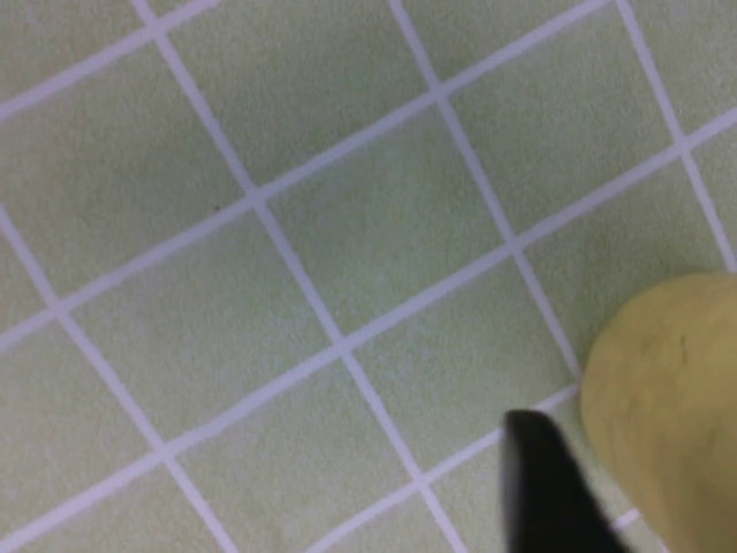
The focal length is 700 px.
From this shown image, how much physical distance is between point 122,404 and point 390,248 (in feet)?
0.266

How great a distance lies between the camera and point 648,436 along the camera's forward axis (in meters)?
0.152

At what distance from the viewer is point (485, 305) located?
0.644 ft

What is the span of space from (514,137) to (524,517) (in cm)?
13.1

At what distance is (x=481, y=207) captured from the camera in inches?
7.62

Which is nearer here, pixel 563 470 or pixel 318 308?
pixel 563 470

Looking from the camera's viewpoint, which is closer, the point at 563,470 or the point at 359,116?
the point at 563,470

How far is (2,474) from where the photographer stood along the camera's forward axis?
0.584 ft

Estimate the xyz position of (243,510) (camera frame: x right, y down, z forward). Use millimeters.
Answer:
(-34, 61, 190)

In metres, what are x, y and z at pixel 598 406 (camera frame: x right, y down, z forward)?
(0.060, 0.033, 0.187)

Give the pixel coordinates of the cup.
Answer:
(674,404)

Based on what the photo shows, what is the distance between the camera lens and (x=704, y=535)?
123 mm

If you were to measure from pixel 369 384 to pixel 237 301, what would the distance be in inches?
1.68

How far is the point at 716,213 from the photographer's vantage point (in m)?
0.206

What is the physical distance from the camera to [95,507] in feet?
0.600

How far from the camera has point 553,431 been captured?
0.343 feet

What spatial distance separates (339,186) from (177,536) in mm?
102
